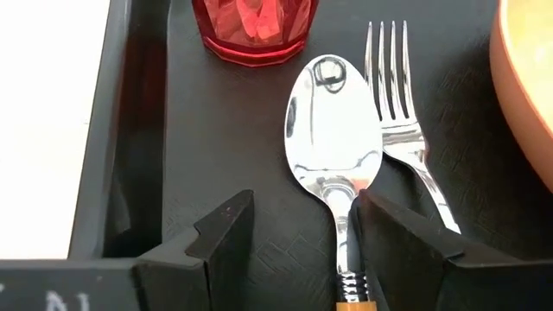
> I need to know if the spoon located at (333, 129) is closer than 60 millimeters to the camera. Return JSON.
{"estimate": false}
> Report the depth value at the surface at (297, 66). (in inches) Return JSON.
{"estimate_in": 6}
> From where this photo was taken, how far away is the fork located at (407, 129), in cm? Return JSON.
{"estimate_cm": 13}
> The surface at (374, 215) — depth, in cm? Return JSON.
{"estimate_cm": 9}
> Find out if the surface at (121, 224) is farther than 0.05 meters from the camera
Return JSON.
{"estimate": true}
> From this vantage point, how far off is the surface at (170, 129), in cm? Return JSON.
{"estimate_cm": 13}
